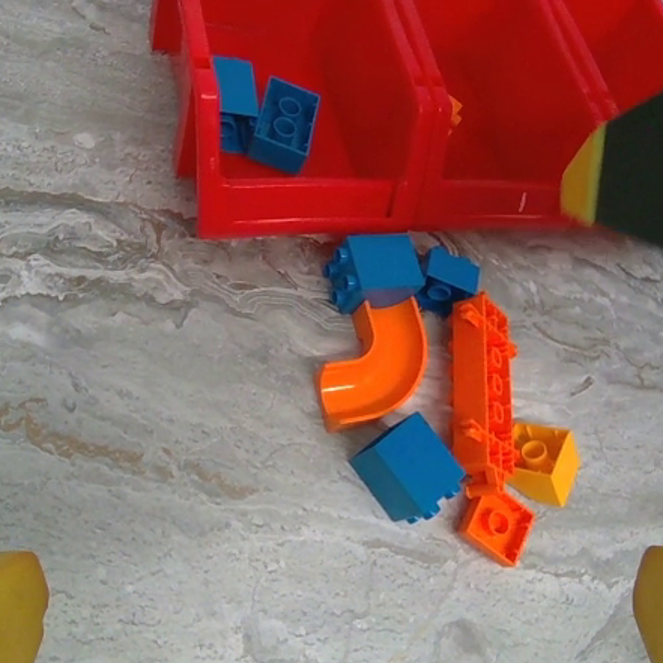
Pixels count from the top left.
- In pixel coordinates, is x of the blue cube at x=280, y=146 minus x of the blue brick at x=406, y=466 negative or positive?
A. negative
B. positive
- A.
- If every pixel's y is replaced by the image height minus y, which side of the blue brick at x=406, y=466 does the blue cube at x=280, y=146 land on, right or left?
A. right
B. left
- B.
